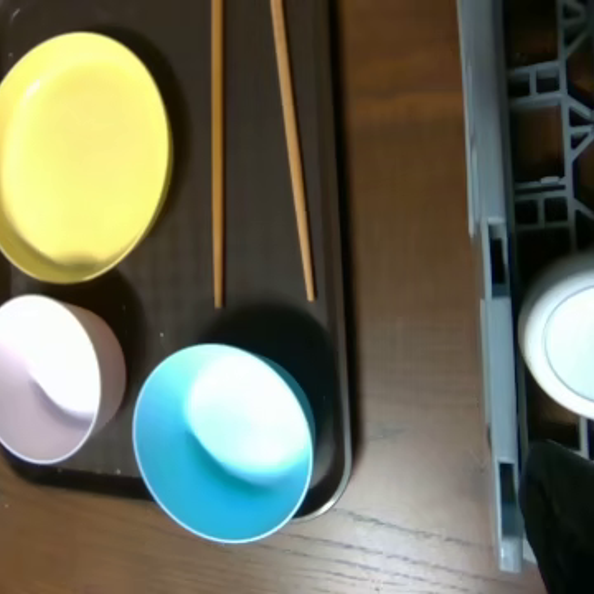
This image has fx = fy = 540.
**Question:** With the least rotation, the arm should get the yellow plate at x=73, y=162 off the edge of the image. Should the camera yaw right or left?
**Answer:** Right.

**Question:** Which way should the gripper drift, left or right, to bump into the yellow plate at x=73, y=162?
**Answer:** Left.

